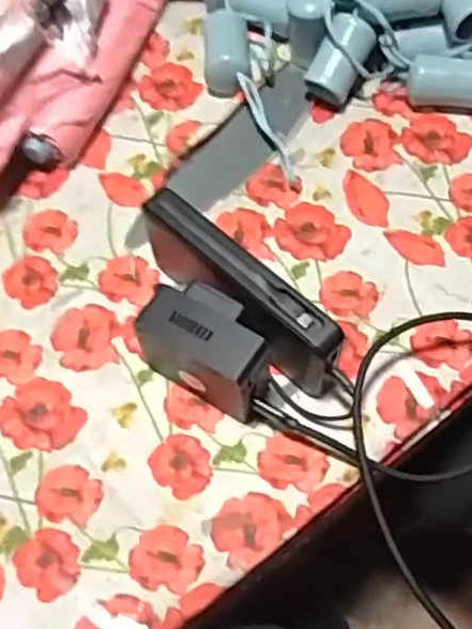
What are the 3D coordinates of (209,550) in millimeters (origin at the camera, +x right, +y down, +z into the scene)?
(-16, 142, 420)

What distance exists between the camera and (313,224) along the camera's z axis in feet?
1.709

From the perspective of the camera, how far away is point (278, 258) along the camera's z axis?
19.99 inches

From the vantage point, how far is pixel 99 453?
1.470 ft

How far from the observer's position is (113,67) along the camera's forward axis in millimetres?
565

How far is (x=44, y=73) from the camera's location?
0.522m

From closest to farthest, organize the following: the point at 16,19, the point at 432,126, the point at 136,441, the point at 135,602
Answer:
1. the point at 135,602
2. the point at 136,441
3. the point at 16,19
4. the point at 432,126

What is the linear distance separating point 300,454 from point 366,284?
0.436 ft

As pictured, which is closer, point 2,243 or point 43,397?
point 43,397

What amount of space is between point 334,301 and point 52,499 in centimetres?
22.7

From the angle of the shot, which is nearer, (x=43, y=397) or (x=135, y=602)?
(x=135, y=602)

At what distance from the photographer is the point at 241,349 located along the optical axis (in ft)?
1.314

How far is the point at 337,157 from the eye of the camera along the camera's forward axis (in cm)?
54.6

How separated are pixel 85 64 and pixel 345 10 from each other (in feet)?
0.668

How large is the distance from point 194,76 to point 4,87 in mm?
164

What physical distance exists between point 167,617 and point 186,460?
9.3 centimetres

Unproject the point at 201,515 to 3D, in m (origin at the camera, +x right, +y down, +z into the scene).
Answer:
(-0.021, 0.123, 0.429)

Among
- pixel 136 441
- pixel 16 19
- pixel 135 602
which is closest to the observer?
pixel 135 602

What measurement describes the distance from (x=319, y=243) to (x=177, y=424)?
167 mm

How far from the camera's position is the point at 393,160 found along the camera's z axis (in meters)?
0.544

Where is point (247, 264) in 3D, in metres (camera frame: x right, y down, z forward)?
(0.007, -0.029, 0.423)

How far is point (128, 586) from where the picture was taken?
41.2 centimetres

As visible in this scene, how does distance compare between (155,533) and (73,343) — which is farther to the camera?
(73,343)
